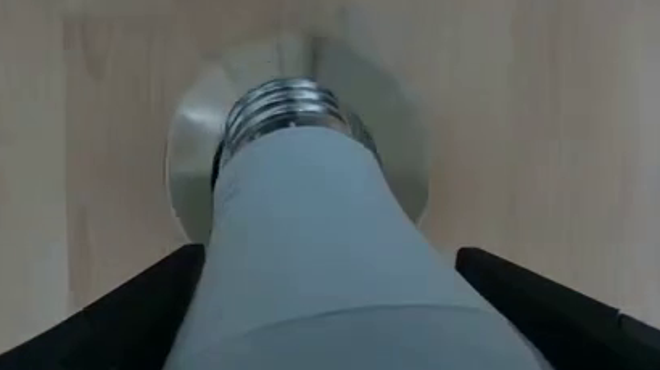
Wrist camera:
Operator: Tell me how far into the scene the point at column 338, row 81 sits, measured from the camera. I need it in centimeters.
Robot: Roughly 19.8 centimeters from the viewpoint.
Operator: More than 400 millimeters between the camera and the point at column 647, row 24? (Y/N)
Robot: N
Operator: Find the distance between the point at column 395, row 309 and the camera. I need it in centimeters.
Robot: Roughly 6.3 centimeters.
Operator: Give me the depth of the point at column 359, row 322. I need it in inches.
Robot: Looks like 2.4 inches.
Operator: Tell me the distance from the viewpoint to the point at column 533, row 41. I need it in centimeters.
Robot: Looks like 20.7 centimeters.
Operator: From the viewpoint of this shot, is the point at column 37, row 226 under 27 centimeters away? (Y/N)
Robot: Y
